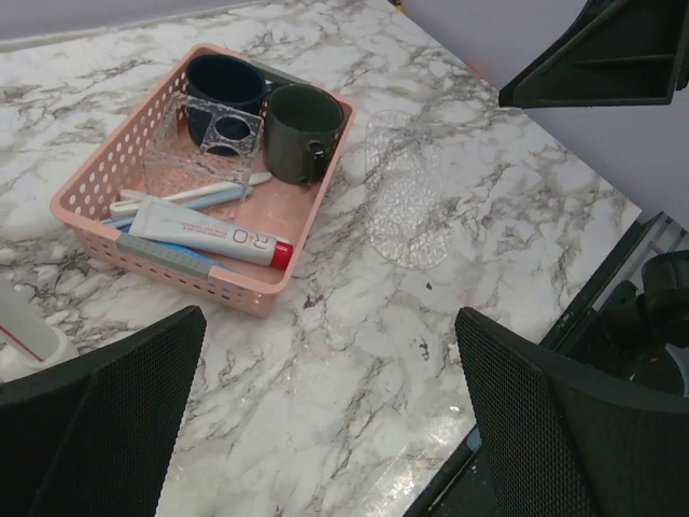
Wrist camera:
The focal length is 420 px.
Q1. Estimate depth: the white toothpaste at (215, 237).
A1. around 43.0 cm

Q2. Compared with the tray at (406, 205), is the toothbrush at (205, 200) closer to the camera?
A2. yes

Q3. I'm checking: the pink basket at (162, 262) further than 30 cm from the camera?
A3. yes

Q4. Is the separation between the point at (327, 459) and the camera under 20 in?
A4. yes

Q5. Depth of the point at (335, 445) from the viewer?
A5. around 38.9 cm

